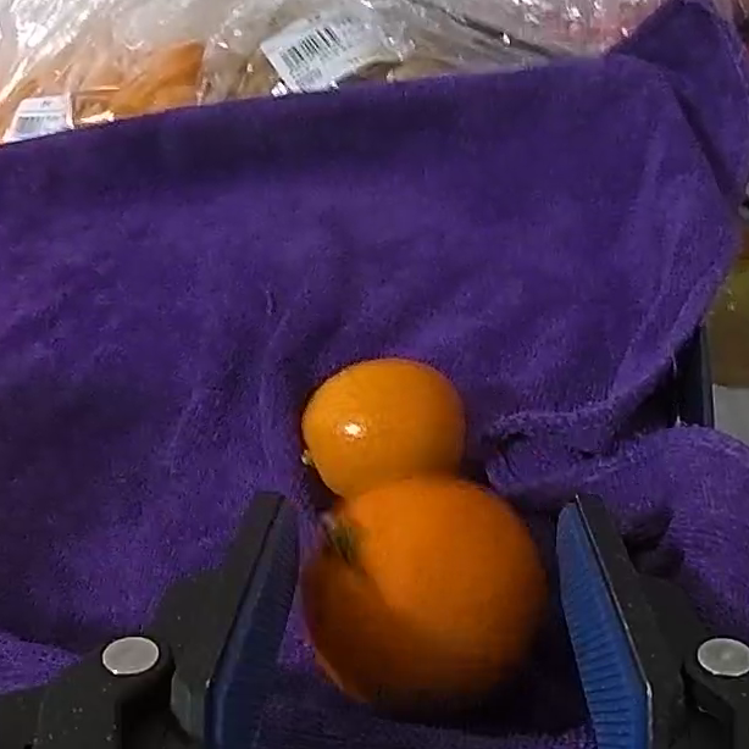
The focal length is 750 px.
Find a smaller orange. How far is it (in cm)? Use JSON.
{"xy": [382, 426], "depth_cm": 15.0}
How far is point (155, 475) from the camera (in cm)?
18.6
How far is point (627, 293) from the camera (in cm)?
19.2
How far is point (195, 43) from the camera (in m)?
0.334
